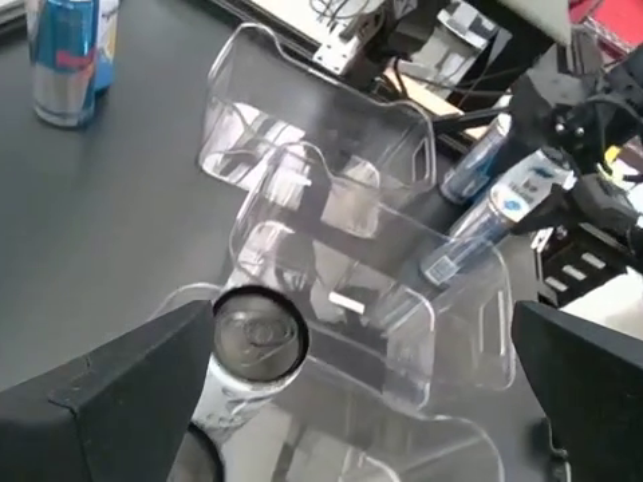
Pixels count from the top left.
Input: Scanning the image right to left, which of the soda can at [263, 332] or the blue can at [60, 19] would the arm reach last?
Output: the blue can
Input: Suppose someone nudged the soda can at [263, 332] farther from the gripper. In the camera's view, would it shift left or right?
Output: left
